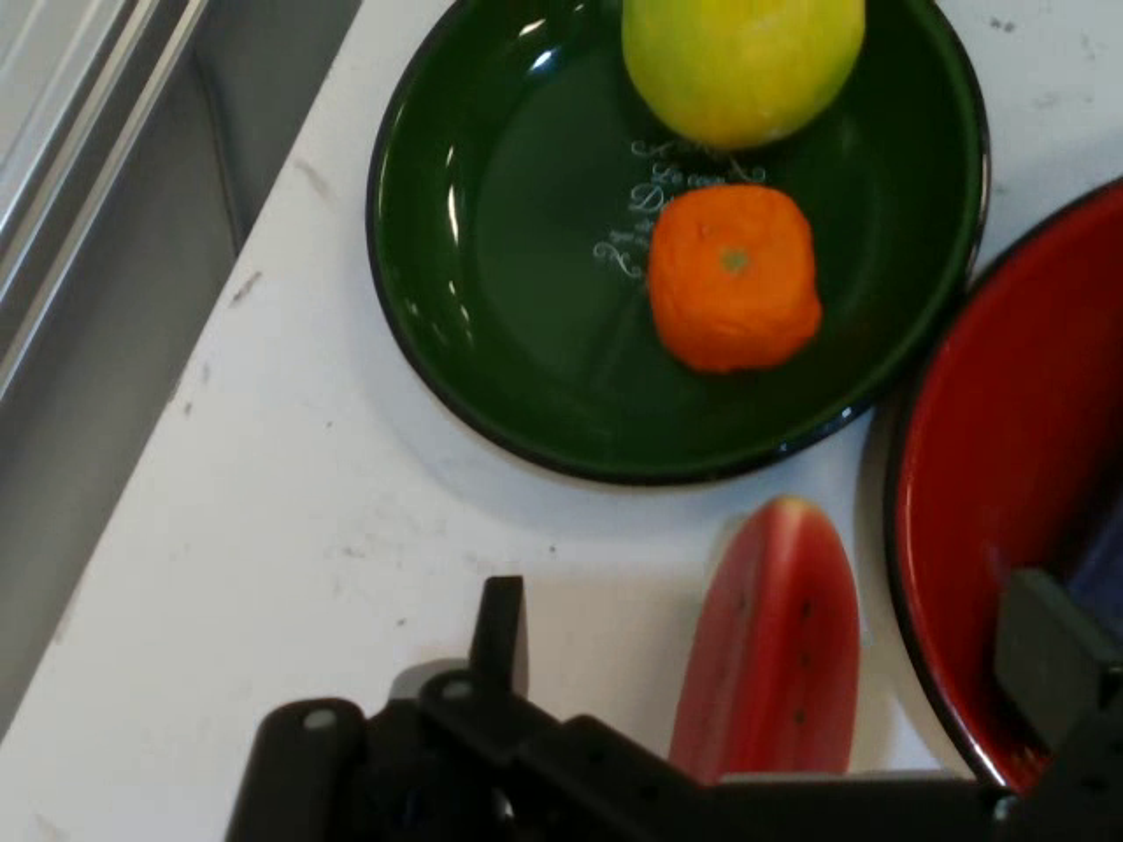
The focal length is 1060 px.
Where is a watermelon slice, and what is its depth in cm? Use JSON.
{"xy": [772, 599], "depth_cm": 28.9}
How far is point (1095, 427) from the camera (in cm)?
36.0
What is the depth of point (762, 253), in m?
0.349
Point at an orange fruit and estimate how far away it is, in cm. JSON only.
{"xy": [736, 279], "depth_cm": 34.9}
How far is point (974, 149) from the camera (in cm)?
35.9
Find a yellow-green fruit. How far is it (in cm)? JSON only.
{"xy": [741, 60], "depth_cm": 34.6}
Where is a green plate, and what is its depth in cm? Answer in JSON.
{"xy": [511, 230], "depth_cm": 42.3}
